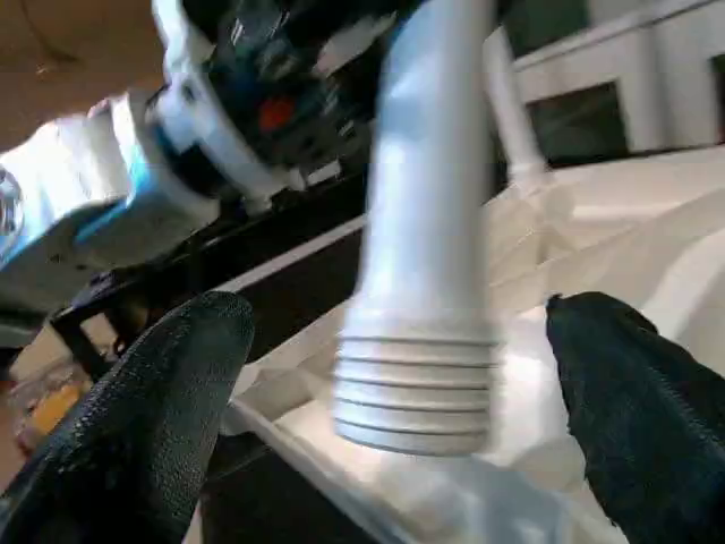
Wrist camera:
the depth at the surface at (266, 410)? In centimetres, please. Answer: 36.4 cm
